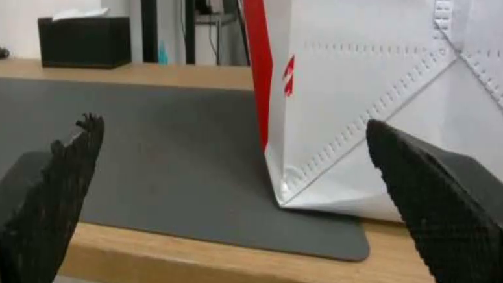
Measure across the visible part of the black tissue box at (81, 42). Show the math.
Physical size: about 22.4 cm
Opposite edges: (40, 42), (130, 42)
Size in pixels = 130 - 40 = 90 px
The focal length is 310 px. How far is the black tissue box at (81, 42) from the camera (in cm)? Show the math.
Distance = focal length * physical size / size in pixels = 310 * 22.4 / 90 = 77.2 cm
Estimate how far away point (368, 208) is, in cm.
24.8
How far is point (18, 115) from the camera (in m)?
0.47
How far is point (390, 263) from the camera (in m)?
0.23
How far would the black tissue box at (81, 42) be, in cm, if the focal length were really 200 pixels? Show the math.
Distance = focal length * physical size / size in pixels = 200 * 22.4 / 90 = 49.8 cm
